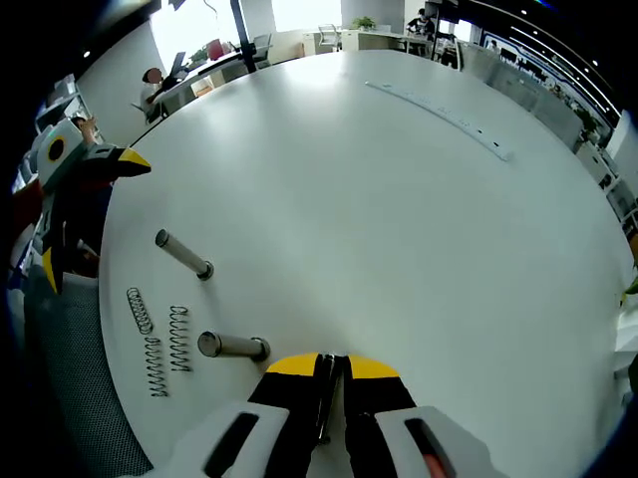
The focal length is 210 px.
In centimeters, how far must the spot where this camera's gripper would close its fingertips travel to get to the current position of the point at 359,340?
1.7

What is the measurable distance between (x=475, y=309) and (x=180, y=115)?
698 millimetres

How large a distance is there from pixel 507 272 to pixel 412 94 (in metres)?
0.349

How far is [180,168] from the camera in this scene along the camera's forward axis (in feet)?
0.755

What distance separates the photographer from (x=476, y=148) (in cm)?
20.7

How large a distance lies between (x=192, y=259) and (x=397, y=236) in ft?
0.508

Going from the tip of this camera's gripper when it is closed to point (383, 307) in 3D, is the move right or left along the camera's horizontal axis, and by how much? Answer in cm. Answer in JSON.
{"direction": "right", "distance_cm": 3.2}

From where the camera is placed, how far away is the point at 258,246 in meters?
0.161

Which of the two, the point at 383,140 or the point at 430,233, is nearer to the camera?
the point at 430,233

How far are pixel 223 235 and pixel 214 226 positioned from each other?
0.057 feet

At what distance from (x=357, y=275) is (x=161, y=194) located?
0.887ft

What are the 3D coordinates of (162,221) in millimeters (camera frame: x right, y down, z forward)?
(-192, -39, 187)

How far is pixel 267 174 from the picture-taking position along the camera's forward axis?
0.197m

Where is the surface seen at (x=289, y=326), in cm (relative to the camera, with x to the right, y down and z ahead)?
(-2.6, 4.7, 13.3)

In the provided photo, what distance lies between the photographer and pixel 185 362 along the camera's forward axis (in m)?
0.121

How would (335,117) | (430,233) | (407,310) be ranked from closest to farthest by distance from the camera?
1. (407,310)
2. (430,233)
3. (335,117)

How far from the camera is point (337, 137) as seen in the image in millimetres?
218

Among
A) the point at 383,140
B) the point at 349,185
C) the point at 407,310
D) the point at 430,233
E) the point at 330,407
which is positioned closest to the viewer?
the point at 330,407

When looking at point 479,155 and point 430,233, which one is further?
point 479,155

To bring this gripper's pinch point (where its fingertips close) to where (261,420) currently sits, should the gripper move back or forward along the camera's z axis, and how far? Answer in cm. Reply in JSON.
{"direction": "back", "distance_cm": 7.7}

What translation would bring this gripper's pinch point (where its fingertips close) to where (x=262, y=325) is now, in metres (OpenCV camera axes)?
(-0.049, -0.014, 0.008)

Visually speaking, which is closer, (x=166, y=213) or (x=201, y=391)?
(x=201, y=391)

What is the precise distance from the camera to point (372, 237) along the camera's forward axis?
0.157 metres

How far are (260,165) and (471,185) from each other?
0.742 feet

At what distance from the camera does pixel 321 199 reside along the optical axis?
0.579 feet

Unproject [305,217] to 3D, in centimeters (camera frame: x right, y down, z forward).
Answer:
(-1.9, -3.1, 16.9)

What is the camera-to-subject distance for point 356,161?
0.196m
